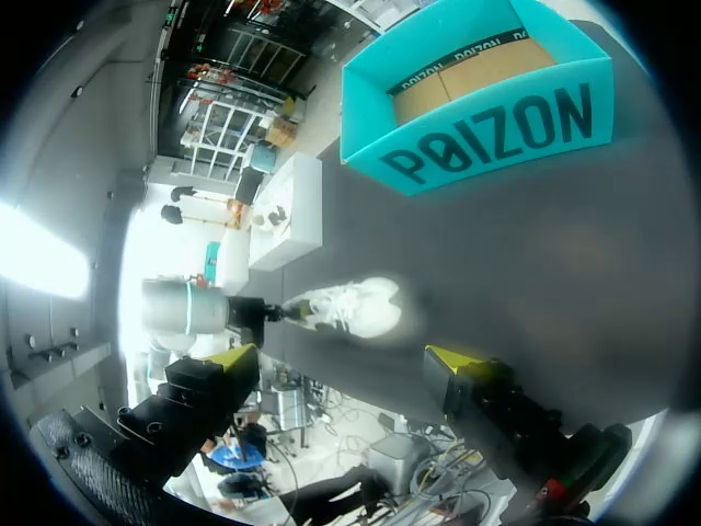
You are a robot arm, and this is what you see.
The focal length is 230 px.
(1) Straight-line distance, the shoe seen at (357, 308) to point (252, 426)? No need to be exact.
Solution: 2.78 metres
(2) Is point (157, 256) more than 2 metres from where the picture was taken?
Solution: Yes
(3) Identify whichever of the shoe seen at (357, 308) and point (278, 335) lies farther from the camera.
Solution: Point (278, 335)
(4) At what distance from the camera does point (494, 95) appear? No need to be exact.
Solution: 0.15 metres
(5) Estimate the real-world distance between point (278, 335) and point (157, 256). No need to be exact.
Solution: 4.16 metres
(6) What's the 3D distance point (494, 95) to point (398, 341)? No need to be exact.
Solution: 0.40 metres
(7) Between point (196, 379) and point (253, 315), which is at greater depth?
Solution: Point (253, 315)
